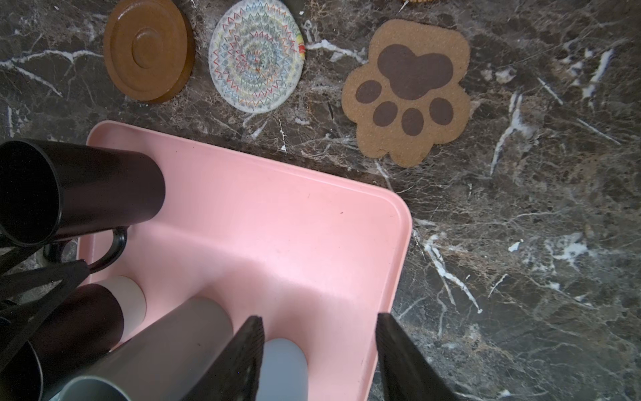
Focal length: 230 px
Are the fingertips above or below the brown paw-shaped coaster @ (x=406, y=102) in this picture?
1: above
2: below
2
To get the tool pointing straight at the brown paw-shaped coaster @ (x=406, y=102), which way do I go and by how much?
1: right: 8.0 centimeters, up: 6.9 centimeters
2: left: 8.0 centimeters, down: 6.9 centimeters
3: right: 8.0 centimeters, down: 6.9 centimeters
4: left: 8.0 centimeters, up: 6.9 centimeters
1
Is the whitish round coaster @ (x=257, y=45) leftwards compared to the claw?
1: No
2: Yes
2
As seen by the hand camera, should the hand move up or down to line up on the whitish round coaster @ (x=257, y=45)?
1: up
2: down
1
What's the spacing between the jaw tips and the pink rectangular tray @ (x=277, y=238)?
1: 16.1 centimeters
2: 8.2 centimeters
1
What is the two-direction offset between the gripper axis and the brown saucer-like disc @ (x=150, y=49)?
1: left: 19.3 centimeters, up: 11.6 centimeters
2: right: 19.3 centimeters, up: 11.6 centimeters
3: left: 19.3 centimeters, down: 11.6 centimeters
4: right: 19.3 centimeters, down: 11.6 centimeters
1
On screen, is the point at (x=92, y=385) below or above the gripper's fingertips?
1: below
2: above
1
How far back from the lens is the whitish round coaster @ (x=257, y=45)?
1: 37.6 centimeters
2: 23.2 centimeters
2
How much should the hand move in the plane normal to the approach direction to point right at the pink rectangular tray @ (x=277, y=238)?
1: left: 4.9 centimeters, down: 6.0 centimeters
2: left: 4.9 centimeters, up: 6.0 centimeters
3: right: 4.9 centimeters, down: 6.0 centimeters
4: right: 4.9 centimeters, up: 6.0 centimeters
1
